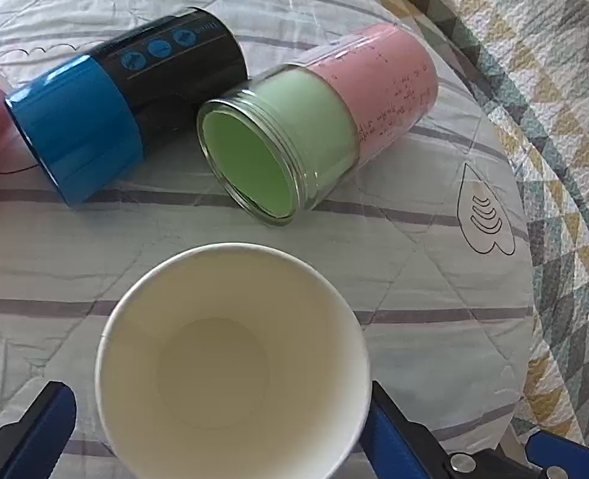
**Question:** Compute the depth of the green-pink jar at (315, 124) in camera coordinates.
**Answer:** 6.1 in

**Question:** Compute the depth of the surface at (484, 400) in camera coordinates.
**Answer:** 8.3 in

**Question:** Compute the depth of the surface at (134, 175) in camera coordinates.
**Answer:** 7.2 in

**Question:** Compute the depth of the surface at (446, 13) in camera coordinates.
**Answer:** 36.5 in

